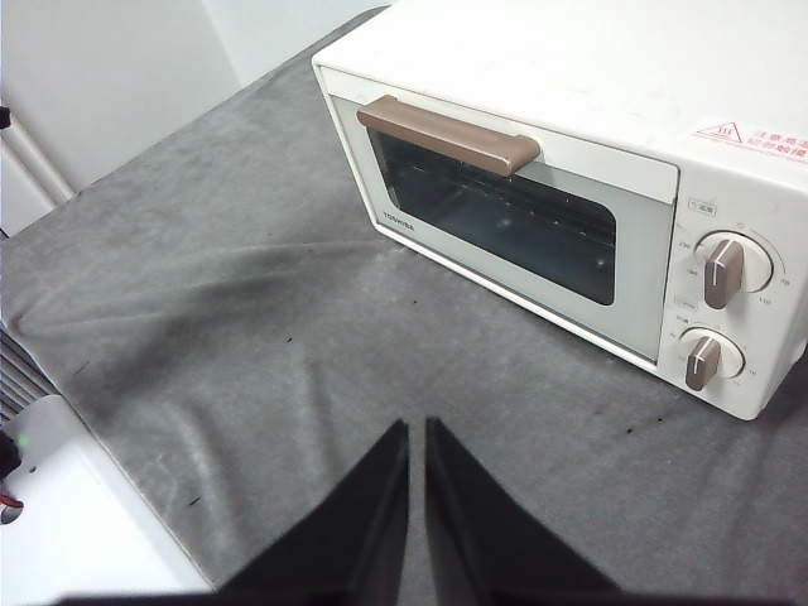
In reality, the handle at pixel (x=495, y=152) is 2.3 centimeters wide.
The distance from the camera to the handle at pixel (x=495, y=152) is 33.0 centimeters.
